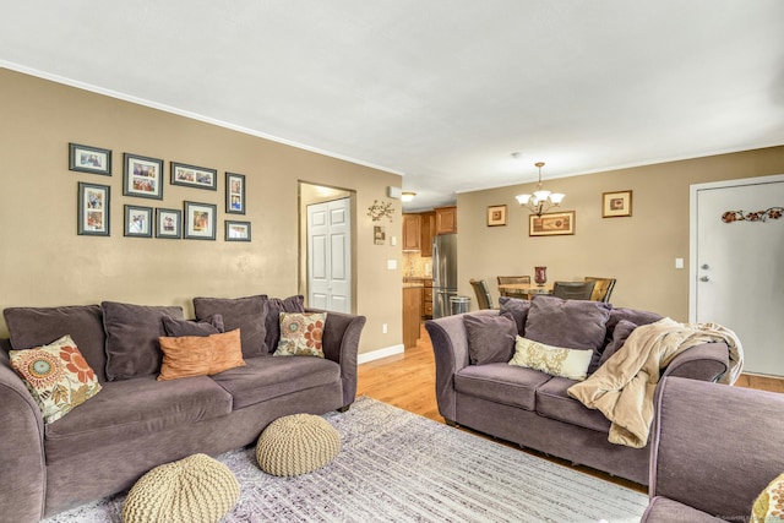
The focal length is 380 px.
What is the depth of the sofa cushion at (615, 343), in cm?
246.3
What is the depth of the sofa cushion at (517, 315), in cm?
307.5
